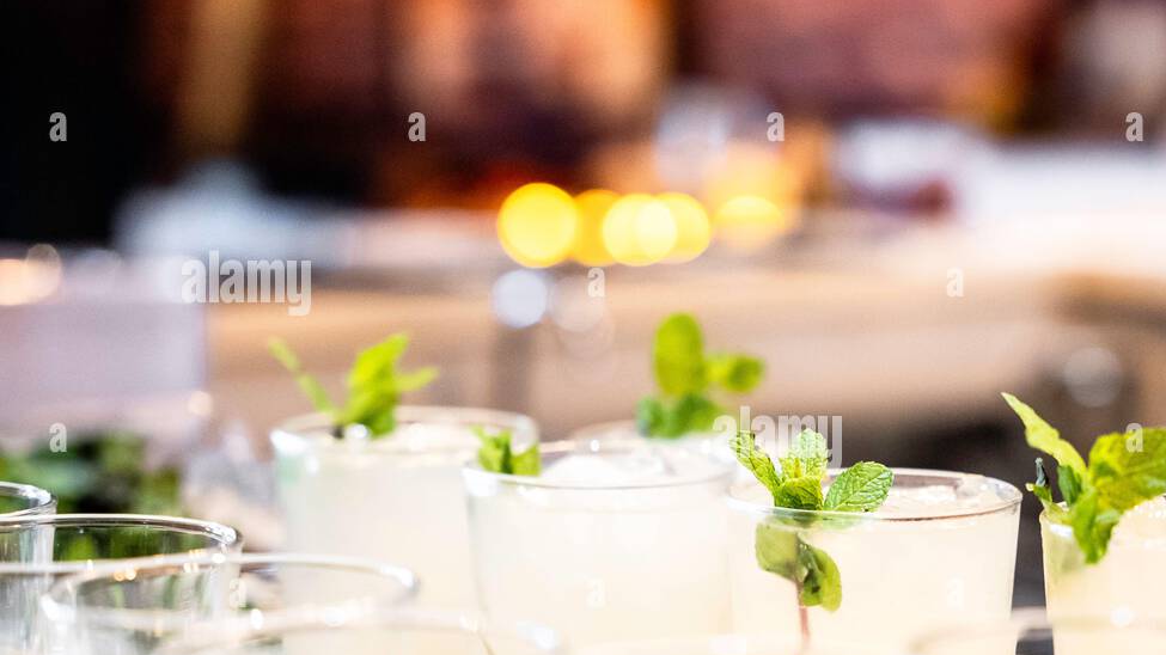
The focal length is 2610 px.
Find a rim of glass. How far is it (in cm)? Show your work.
Position in the image: (362, 623)
Edge pixels: (157, 648), (559, 636)
Span in the image = √((559 − 157)² + (648 − 636)²) = 402 px
True span ≈ 9.3 cm
Depth = focal length × true span / span in the image = 2610 × 9.3 / 402 = 60.4 cm
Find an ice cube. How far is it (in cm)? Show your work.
Position in the image: (606, 470)
Edge pixels: (543, 472), (669, 466)
Span in the image = √((669 − 543)² + (472 − 466)²) = 126 px
True span ≈ 3.8 cm
Depth = focal length × true span / span in the image = 2610 × 3.8 / 126 = 78.7 cm
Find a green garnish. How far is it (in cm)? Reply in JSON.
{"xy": [813, 507], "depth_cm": 70.5}
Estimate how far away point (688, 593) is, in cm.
77.0
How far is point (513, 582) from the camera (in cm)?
76.6
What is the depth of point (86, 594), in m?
0.647
